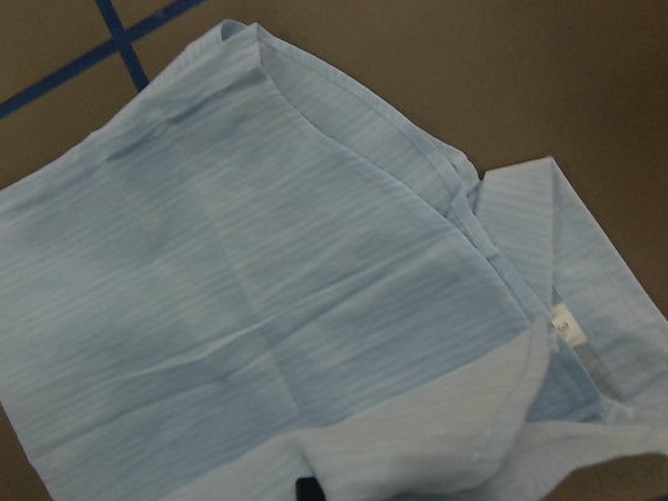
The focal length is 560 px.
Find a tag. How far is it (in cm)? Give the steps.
Location: (563, 321)
Edges: (553, 306), (579, 345)
Size in pixels = √((579 − 553)² + (345 − 306)²) = 47 px
Real size ≈ 2.6 cm
Depth = focal length × real size / size in pixels = 560 × 2.6 / 47 = 31.0 cm
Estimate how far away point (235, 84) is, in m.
0.357
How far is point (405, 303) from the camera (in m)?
0.343
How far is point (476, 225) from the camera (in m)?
0.333
